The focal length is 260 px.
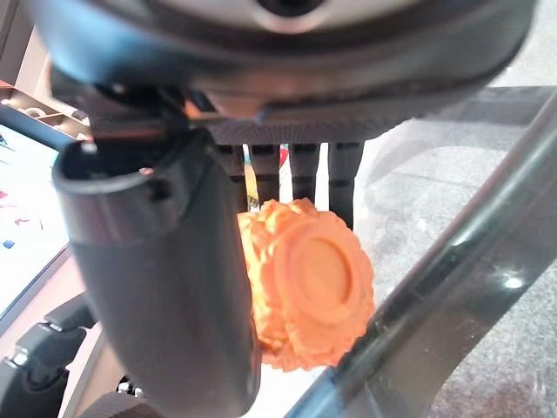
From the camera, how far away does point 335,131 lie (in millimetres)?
73

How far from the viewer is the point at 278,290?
103 millimetres

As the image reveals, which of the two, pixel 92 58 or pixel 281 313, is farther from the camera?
pixel 281 313

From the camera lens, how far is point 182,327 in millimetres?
51

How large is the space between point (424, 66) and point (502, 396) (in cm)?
16.6

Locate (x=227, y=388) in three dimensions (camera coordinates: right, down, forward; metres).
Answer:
(-0.012, 0.042, 0.063)

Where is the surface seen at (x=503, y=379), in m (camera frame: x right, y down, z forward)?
(0.115, 0.082, 0.129)

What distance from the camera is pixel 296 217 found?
11.6 cm

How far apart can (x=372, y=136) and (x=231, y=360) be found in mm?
71

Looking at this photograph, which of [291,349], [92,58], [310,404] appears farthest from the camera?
[310,404]

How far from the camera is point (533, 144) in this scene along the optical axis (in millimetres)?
155

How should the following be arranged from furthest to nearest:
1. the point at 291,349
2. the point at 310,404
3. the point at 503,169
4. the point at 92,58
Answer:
the point at 310,404 > the point at 503,169 > the point at 291,349 > the point at 92,58

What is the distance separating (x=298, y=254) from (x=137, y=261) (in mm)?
74

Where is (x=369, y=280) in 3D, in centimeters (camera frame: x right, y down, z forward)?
(4.3, 3.0, 12.2)

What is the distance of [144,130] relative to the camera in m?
0.05

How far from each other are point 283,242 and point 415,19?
0.268ft

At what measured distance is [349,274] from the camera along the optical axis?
117mm

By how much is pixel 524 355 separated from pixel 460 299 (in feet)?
0.13

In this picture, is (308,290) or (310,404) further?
(310,404)

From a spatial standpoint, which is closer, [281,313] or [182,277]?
[182,277]

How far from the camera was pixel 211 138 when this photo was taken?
0.05 m

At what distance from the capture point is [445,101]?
52mm

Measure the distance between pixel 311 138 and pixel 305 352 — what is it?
0.261 feet
